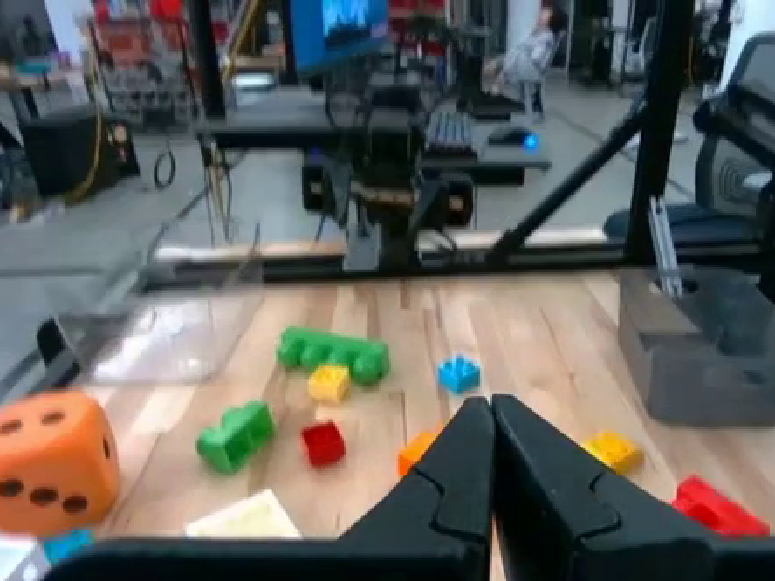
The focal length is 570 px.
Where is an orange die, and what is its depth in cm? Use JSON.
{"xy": [41, 454], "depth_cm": 39.7}
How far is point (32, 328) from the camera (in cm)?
239.2
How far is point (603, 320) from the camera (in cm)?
70.6
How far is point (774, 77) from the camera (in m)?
1.693
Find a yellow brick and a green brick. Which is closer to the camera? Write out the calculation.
Yellow brick: pixel (611, 442), depth: about 47.9 cm
Green brick: pixel (313, 348), depth: about 60.9 cm
Depths: 47.9 < 60.9
Closer: yellow brick
